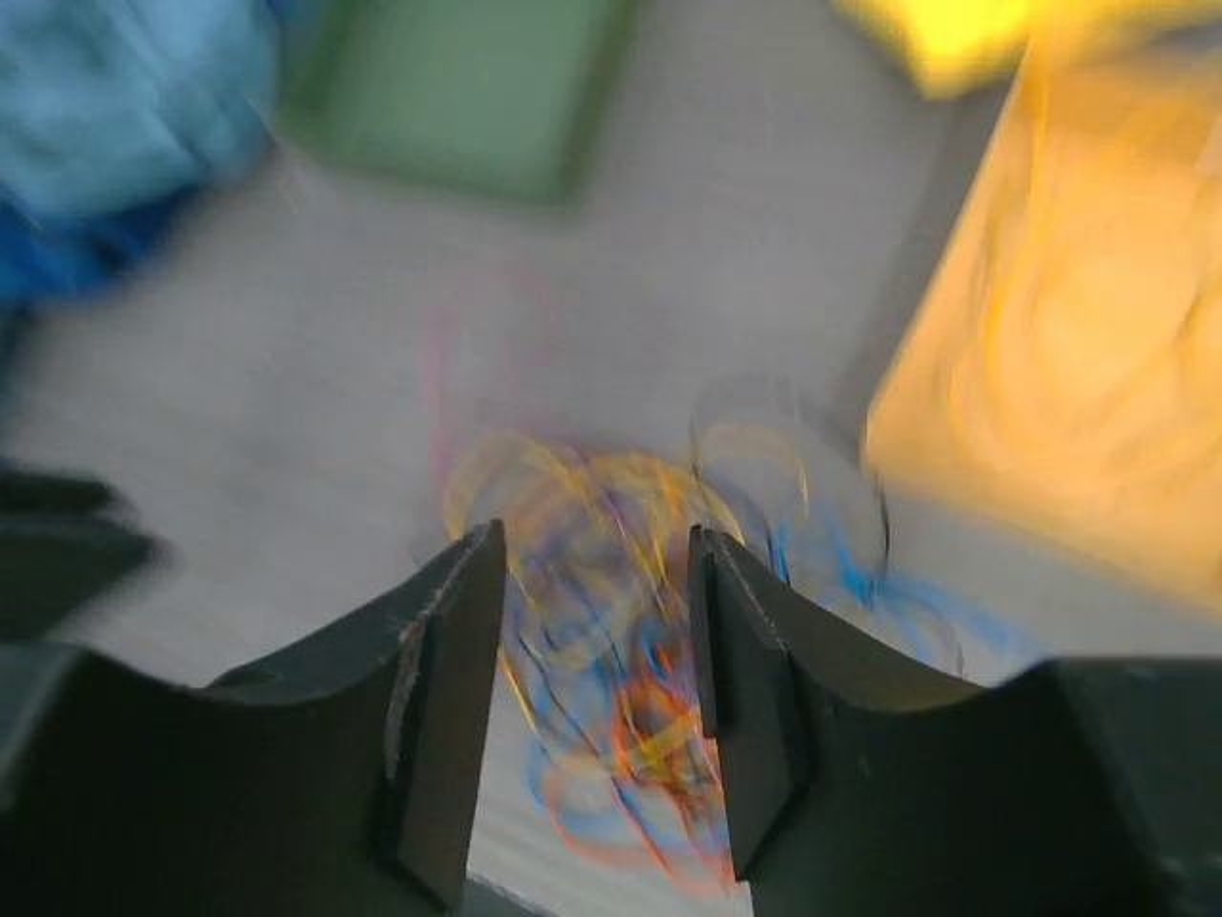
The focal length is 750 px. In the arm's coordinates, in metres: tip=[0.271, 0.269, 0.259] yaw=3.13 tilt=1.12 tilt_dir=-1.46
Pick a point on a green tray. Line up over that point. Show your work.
Green tray: at (468, 94)
Going straight down, the gripper lands at: (727, 600)
Gap right in the picture: about -0.154 m
Gap up in the picture: about 0.318 m
Picture right, in the arm's axes = (cos(yaw), sin(yaw)) = (cos(3.13), sin(3.13)) = (-1.000, 0.012)
Picture up, in the arm's axes = (-sin(yaw), cos(yaw)) = (-0.012, -1.000)
Move = gap right * picture right + gap up * picture up = -0.154 * (-1.000, 0.012) + 0.318 * (-0.012, -1.000) = (0.150, -0.320) m
Target = tip + move = (0.271, 0.269) + (0.150, -0.320) = (0.421, -0.051) m
Distance to move = sqrt(0.150^2 + (-0.320)^2) = 0.353 m
Already lined up (within 0.02 m)? 0.353 >= 0.02, so no
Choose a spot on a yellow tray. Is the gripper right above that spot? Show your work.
Yellow tray: at (1051, 400)
Going straight down, the gripper lands at: (727, 600)
Gap right in the picture: about 0.161 m
Gap up in the picture: about 0.095 m
Picture right, in the arm's axes = (cos(yaw), sin(yaw)) = (cos(3.13), sin(3.13)) = (-1.000, 0.012)
Picture up, in the arm's axes = (-sin(yaw), cos(yaw)) = (-0.012, -1.000)
Move = gap right * picture right + gap up * picture up = 0.161 * (-1.000, 0.012) + 0.095 * (-0.012, -1.000) = (-0.162, -0.093) m
Target = tip + move = (0.271, 0.269) + (-0.162, -0.093) = (0.109, 0.176) m
Distance to move = sqrt((-0.162)^2 + (-0.093)^2) = 0.187 m
Lined up (within 0.02 m)? 0.187 >= 0.02, so no
